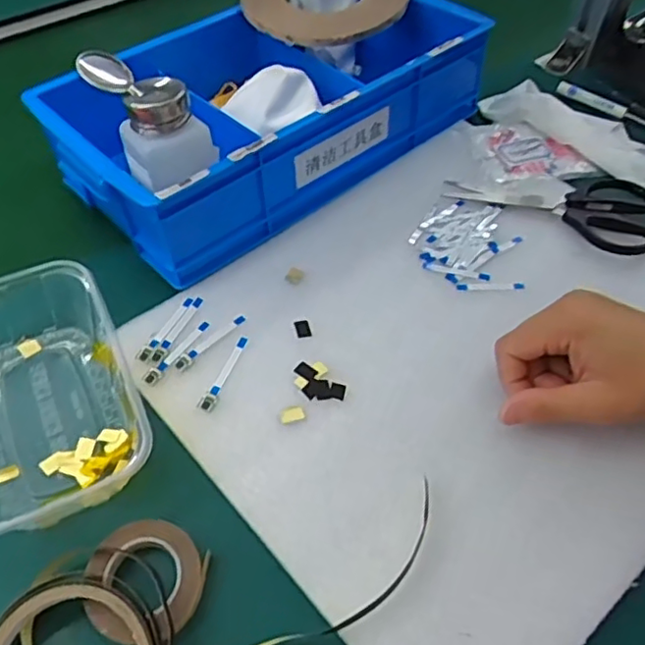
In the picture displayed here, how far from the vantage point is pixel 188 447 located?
393 millimetres

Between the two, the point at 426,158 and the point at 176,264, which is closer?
the point at 176,264

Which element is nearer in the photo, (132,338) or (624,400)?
(624,400)

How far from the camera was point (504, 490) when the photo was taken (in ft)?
1.243

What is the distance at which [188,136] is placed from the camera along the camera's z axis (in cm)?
40.9

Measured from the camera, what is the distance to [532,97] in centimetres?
56.3

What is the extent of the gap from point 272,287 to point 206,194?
81 millimetres

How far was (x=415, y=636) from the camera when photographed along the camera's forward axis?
0.322 metres

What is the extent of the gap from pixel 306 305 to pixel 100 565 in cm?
21.0

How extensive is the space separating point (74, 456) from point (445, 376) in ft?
0.796

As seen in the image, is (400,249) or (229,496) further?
(400,249)

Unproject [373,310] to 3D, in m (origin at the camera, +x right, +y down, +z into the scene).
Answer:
(0.037, -0.009, 0.451)

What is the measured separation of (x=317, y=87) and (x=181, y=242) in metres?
0.201

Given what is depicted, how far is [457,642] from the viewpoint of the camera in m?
0.318

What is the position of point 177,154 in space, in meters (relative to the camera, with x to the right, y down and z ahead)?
(-0.095, -0.110, 0.408)

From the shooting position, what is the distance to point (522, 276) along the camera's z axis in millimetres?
466

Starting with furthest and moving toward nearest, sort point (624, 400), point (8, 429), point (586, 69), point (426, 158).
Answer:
point (586, 69)
point (426, 158)
point (8, 429)
point (624, 400)

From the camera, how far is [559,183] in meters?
0.522

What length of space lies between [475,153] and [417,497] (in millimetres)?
305

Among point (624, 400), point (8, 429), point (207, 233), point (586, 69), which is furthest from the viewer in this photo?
point (586, 69)

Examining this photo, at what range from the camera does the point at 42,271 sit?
0.415m

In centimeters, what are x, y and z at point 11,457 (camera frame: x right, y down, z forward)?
(-19.3, 8.4, 38.9)

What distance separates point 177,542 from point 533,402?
0.222 meters
